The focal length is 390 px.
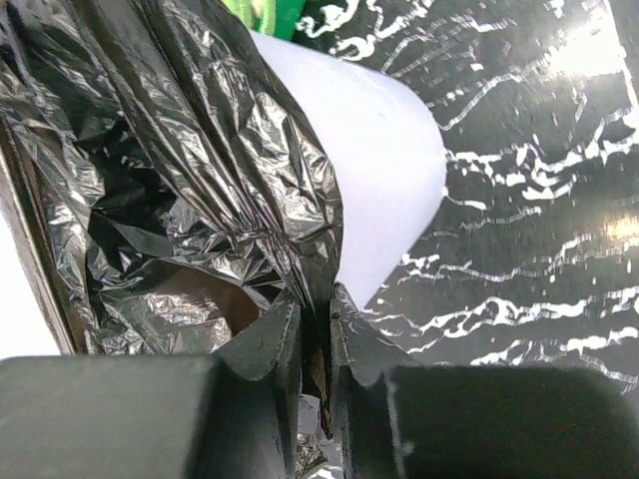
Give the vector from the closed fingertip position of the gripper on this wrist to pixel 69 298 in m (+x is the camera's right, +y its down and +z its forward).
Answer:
(-0.138, 0.012, 0.066)

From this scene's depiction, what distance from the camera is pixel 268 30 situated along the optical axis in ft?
1.102

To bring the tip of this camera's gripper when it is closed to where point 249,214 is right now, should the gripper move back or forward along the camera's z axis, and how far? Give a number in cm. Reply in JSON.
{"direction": "back", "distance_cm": 1.8}

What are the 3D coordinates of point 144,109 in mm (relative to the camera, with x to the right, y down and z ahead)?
(-61, -46, 133)

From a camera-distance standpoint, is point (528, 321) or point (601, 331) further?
point (528, 321)

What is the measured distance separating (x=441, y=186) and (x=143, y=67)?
290 mm

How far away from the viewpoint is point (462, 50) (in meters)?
0.325

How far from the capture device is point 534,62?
0.300 m

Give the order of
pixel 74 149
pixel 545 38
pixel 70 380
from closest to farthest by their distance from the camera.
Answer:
pixel 70 380, pixel 74 149, pixel 545 38

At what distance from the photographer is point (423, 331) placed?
0.426 metres

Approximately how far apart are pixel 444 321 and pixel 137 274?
310mm

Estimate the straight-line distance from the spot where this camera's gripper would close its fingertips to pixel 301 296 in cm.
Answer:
2.2

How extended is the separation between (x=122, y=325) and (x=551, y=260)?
333mm

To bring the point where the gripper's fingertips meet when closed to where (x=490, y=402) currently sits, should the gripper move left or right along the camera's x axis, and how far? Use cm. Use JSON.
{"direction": "right", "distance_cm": 1.6}

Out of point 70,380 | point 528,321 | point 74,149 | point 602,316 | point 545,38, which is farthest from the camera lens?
point 528,321

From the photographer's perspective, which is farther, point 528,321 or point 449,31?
point 528,321

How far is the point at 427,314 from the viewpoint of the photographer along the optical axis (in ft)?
1.367

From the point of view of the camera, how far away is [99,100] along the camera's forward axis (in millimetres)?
195

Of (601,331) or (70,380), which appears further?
(601,331)

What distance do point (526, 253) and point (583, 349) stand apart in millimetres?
98

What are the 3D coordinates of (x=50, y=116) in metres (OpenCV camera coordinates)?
(-0.137, -0.064, 0.195)

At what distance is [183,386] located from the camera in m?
0.034

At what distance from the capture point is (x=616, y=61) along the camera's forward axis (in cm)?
27.5

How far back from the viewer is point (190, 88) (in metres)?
0.134

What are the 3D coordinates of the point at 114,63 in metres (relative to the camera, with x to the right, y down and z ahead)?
(-0.072, -0.062, 0.134)

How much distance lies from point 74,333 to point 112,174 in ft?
0.301

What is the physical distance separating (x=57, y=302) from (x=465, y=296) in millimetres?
339
